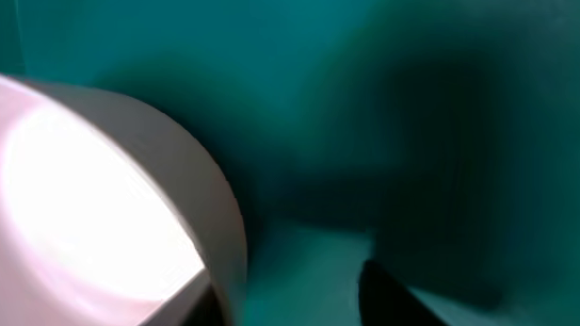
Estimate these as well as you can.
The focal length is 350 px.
How far does the bowl at <75, 205> lie from the point of view of this shot in centimeters? Round it. Digits only.
12
What's the depth to the spot at <270, 49> in centimeters? Round it. Digits only.
10
is the spot at <359, 103> nearer to camera compared to the spot at <170, 41>
True or false?
True.
What's the distance to the spot at <279, 111> from the camera position in centimeters? Round it. Digits only.
11
depth of the spot at <225, 39>
Measure in centimeters. Round it. Digits only.
11
